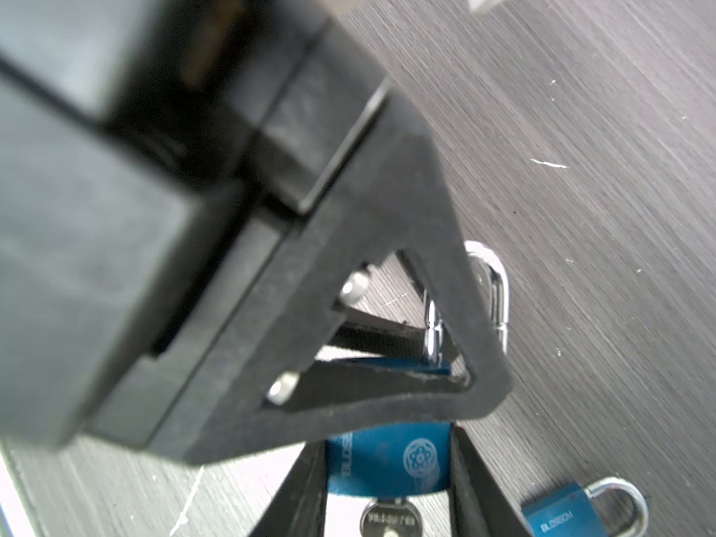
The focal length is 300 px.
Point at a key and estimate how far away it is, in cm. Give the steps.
Position in the image: (389, 516)
Opposite edges: (361, 517), (421, 517)
Apparent size = 421 − 361 = 60 px
Real size ≈ 1.8 cm
Depth = focal length × real size ÷ apparent size = 300 × 1.8 ÷ 60 = 9.0 cm
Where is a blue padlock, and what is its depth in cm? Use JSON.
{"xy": [414, 458], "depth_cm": 8.6}
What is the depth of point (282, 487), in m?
0.075
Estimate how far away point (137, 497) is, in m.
0.178
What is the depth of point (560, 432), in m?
0.175
